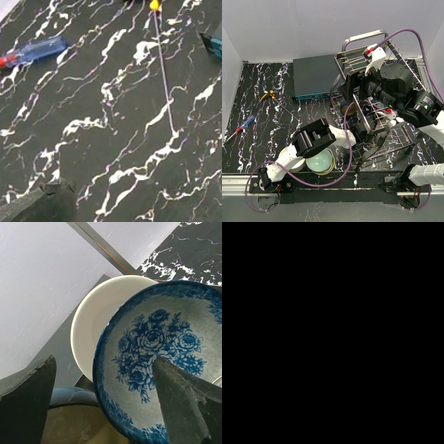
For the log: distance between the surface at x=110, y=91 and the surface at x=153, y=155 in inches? approx 5.0 in
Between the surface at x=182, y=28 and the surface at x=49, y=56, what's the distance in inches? They're about 8.4 in apart.
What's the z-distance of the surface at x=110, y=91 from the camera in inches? The depth is 27.1 in.
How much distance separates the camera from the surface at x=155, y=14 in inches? The depth is 28.3 in.
